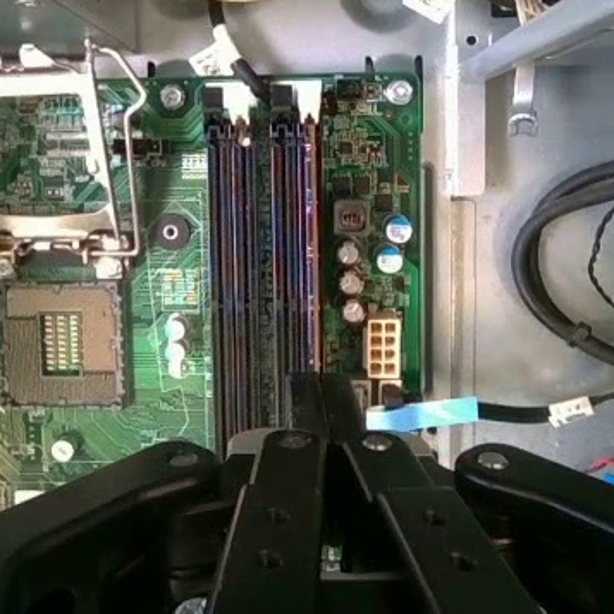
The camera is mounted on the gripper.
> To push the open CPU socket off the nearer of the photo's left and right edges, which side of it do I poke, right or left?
right
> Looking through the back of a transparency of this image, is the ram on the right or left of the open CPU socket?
left
